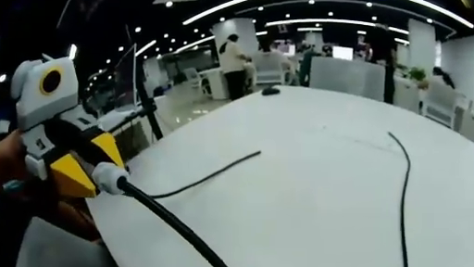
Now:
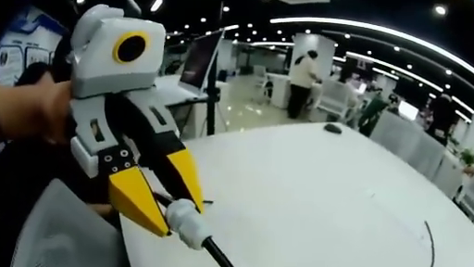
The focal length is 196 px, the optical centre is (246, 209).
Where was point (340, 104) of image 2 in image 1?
[276, 72]
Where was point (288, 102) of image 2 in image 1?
[228, 91]
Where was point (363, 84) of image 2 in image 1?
[291, 46]
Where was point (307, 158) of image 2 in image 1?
[252, 124]
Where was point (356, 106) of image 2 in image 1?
[293, 68]
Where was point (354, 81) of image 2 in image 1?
[281, 46]
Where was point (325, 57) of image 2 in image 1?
[247, 36]
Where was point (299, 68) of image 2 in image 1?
[226, 55]
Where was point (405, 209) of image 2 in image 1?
[363, 129]
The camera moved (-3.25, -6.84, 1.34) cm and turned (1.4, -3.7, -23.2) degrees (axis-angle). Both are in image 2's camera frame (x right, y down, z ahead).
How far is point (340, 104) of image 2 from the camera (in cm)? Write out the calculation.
Same point in image 1: (276, 72)
Lens distortion: too large to triangulate
Depth ≈ 255.8 cm
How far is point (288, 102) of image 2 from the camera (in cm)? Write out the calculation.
Same point in image 1: (228, 91)
Lens distortion: too large to triangulate
Depth ≈ 372.7 cm
